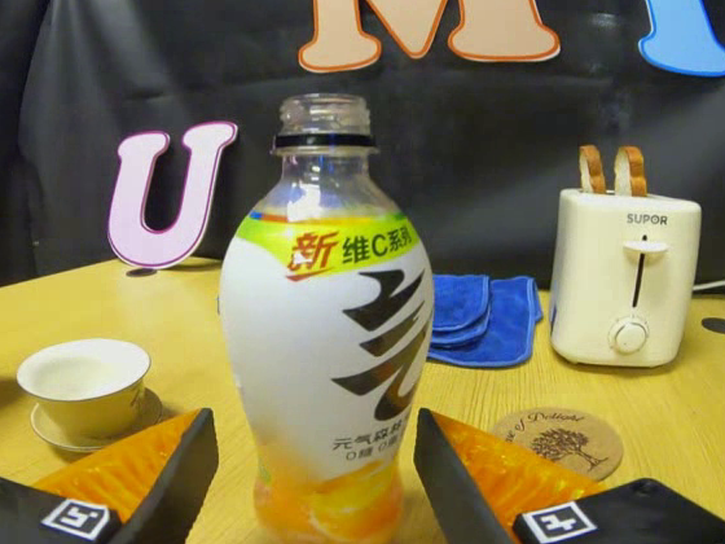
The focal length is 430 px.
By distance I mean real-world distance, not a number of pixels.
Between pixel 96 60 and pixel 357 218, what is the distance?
1.049 meters

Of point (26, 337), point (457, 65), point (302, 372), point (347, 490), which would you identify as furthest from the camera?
point (457, 65)

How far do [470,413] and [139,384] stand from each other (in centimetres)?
23.3

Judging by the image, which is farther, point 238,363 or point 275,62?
point 275,62

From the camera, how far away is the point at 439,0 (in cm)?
48.7

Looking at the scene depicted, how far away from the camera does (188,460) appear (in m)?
0.108

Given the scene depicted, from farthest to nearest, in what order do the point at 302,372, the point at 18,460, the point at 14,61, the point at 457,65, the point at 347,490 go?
1. the point at 14,61
2. the point at 457,65
3. the point at 18,460
4. the point at 347,490
5. the point at 302,372

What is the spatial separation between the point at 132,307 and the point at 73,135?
637mm

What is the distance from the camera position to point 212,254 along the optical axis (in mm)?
815

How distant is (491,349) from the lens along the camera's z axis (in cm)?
39.6

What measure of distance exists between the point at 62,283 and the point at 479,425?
73.3cm

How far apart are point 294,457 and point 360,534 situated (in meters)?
0.057

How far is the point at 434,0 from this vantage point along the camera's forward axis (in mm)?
488

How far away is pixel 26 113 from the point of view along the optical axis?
2.586 ft

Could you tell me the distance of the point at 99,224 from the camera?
848 millimetres

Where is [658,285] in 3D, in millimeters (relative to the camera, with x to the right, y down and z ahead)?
(255, 19, 294)

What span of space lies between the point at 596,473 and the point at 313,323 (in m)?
0.228

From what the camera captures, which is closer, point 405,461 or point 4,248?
point 405,461

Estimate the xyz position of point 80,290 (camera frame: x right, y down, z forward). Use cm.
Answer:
(-47.2, 4.6, 59.0)

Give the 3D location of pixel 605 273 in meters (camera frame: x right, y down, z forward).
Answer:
(0.212, 0.006, 0.321)

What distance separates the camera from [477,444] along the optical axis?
120mm

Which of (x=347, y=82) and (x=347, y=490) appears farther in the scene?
(x=347, y=82)

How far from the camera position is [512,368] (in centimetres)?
36.6
